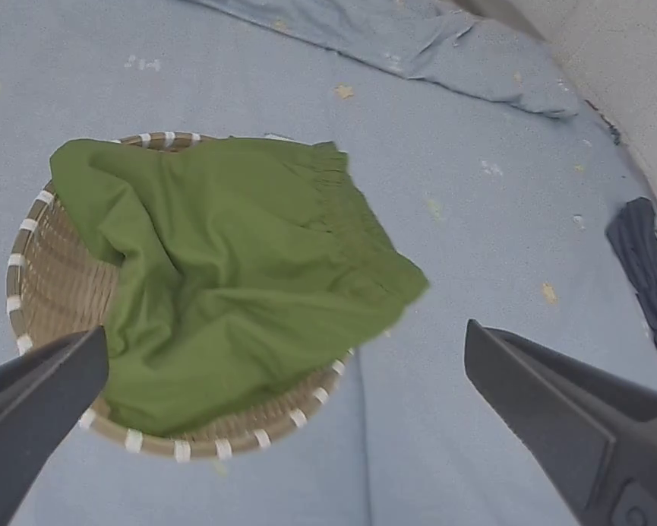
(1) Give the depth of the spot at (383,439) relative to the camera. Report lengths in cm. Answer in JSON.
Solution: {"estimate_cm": 38}
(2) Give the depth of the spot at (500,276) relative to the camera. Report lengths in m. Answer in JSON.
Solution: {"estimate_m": 0.55}
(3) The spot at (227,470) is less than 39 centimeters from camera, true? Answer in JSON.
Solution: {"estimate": true}
